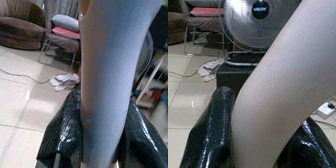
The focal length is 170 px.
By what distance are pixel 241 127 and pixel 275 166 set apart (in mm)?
23

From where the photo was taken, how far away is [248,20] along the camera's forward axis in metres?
0.872

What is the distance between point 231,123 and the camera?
6.6 cm

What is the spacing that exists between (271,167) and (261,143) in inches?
0.59

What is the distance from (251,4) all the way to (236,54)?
1.041ft

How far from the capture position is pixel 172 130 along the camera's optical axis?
0.887m

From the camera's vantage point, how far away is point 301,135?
6.1cm

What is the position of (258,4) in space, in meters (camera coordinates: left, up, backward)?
(-0.033, 0.390, -0.850)

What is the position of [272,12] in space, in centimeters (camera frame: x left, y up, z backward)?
(-10.3, 36.2, -87.8)

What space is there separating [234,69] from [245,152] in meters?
0.858

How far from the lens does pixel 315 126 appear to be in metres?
0.067

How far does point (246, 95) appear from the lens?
0.203ft

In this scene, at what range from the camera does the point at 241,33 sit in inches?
34.79

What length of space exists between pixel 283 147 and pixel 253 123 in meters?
0.014

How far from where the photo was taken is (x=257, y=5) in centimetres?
85.0

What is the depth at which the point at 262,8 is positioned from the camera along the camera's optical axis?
84.7 cm

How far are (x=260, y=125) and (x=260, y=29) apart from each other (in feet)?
2.897

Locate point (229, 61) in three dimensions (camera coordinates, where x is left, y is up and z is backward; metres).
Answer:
(0.125, 0.127, -0.958)
